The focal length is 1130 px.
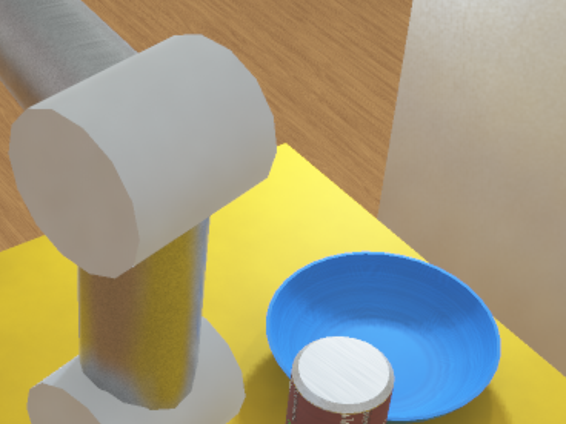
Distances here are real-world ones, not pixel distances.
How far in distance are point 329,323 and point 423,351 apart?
0.079m

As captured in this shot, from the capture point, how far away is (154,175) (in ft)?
1.516

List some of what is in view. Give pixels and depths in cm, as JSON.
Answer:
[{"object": "bowl", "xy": [396, 318], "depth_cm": 92.1}]

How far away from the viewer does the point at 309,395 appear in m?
0.697

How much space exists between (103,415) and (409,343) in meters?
0.386

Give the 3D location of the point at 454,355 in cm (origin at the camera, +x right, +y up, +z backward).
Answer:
(13.6, -11.4, -88.6)

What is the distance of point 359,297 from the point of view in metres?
0.927

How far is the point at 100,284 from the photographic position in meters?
0.527

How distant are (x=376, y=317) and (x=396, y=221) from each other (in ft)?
1.209

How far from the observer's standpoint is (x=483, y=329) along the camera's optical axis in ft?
2.894

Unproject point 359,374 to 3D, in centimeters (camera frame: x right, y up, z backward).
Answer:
(4.8, -10.3, -71.2)

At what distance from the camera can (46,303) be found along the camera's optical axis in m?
0.914

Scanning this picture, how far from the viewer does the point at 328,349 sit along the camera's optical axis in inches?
28.61

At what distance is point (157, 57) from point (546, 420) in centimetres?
49.5

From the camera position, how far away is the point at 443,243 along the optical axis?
4.005ft
